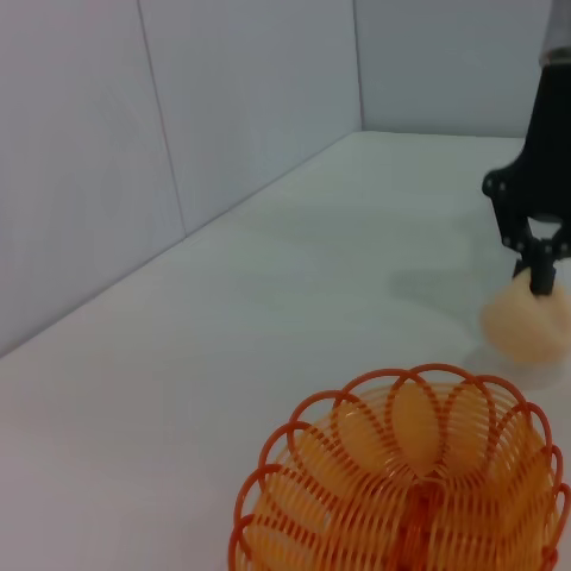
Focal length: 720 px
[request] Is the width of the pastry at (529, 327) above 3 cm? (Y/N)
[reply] Y
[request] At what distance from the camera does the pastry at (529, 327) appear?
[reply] Depth: 42.8 cm.
